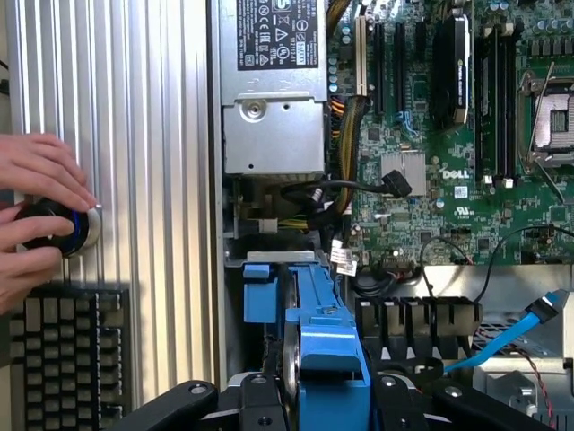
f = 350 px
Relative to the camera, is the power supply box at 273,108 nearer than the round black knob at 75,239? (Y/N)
Y

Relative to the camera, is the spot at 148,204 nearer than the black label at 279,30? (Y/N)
N

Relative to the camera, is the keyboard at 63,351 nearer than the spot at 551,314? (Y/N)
N

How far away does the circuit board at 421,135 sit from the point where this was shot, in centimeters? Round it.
about 36 cm

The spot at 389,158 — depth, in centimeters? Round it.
about 36 cm

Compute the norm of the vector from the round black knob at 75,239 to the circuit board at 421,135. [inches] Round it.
about 15 in

